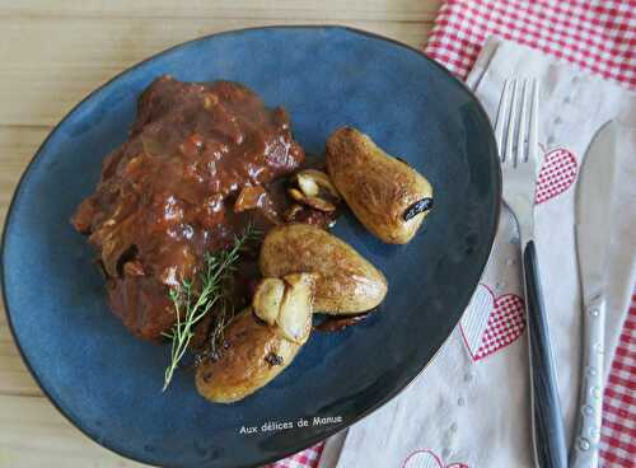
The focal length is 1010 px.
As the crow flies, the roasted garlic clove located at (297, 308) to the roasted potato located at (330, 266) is 3 cm.
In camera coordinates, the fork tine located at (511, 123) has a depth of 57 cm.
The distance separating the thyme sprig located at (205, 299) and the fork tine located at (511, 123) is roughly 20 cm.
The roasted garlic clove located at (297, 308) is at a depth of 50 cm.
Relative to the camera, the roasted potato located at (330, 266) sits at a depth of 51 cm.
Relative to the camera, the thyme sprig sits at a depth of 51 cm.
